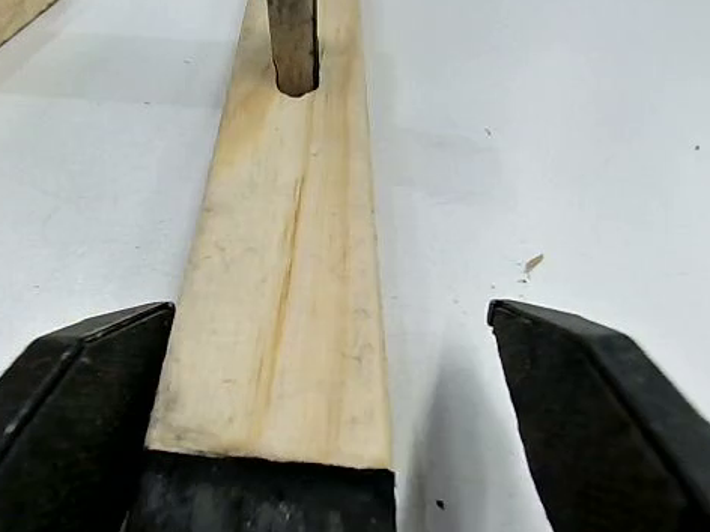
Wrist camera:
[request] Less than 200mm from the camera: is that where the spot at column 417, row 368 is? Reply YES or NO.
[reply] YES
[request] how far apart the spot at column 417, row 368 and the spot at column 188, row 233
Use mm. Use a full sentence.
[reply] The straight-line distance between the spot at column 417, row 368 and the spot at column 188, row 233 is 63mm.
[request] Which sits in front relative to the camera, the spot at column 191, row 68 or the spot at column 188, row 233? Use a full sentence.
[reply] Out of the spot at column 191, row 68 and the spot at column 188, row 233, closest to the camera is the spot at column 188, row 233.
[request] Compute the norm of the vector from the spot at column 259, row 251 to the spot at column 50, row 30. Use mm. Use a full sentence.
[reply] The spot at column 259, row 251 and the spot at column 50, row 30 sit about 143mm from each other.
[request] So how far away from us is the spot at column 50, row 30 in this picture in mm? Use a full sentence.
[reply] From where the picture was taken, the spot at column 50, row 30 is about 162mm away.
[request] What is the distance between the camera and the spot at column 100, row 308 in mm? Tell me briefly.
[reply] The depth of the spot at column 100, row 308 is 96mm.
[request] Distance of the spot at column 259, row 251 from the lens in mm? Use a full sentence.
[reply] The range from the camera to the spot at column 259, row 251 is 86mm.
